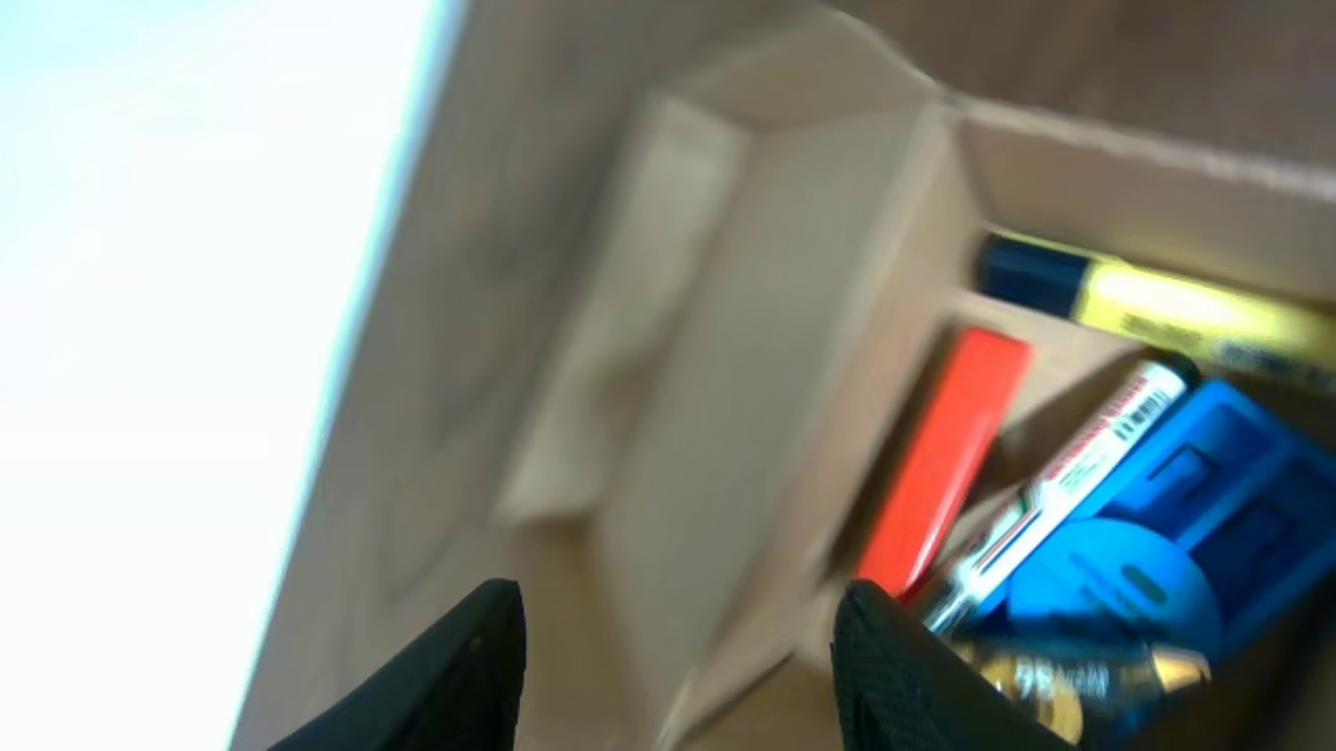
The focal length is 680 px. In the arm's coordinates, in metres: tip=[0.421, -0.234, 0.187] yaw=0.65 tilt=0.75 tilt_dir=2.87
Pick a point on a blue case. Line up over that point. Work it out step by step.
Blue case: at (1190, 551)
Spot straight below the gripper: (891, 527)
Offset right in the image: about 0.083 m
Offset up in the image: about -0.004 m
Image right, in the arm's axes = (cos(yaw), sin(yaw)) = (cos(0.65), sin(0.65)) = (0.796, 0.605)
Image up, in the arm's axes = (-sin(yaw), cos(yaw)) = (-0.605, 0.796)
Move = offset right * image right + offset up * image up = 0.083 * (0.796, 0.605) + (-0.004) * (-0.605, 0.796) = (0.068, 0.047) m
Target = tip + move = (0.421, -0.234) + (0.068, 0.047) = (0.489, -0.187) m
Length of the move = sqrt(0.068^2 + 0.047^2) = 0.083 m
Lined up to begin with (within 0.02 m)? 0.083 >= 0.02, so no
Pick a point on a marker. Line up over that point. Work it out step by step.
Marker: at (1245, 332)
Spot straight below the gripper: (891, 527)
Offset right in the image: about 0.099 m
Offset up in the image: about 0.059 m
Image right, in the arm's axes = (cos(yaw), sin(yaw)) = (cos(0.65), sin(0.65)) = (0.796, 0.605)
Image up, in the arm's axes = (-sin(yaw), cos(yaw)) = (-0.605, 0.796)
Move = offset right * image right + offset up * image up = 0.099 * (0.796, 0.605) + 0.059 * (-0.605, 0.796) = (0.043, 0.107) m
Target = tip + move = (0.421, -0.234) + (0.043, 0.107) = (0.464, -0.127) m
Length of the move = sqrt(0.043^2 + 0.107^2) = 0.115 m
Lined up to begin with (within 0.02 m)? 0.115 >= 0.02, so no
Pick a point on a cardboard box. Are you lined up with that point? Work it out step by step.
Cardboard box: at (823, 178)
Spot straight below the gripper: (891, 527)
Offset right in the image: about -0.010 m
Offset up in the image: about 0.109 m
Image right, in the arm's axes = (cos(yaw), sin(yaw)) = (cos(0.65), sin(0.65)) = (0.796, 0.605)
Image up, in the arm's axes = (-sin(yaw), cos(yaw)) = (-0.605, 0.796)
Move = offset right * image right + offset up * image up = -0.010 * (0.796, 0.605) + 0.109 * (-0.605, 0.796) = (-0.074, 0.081) m
Target = tip + move = (0.421, -0.234) + (-0.074, 0.081) = (0.347, -0.153) m
Length of the move = sqrt((-0.074)^2 + 0.081^2) = 0.110 m
Lined up (within 0.02 m)? 0.110 >= 0.02, so no
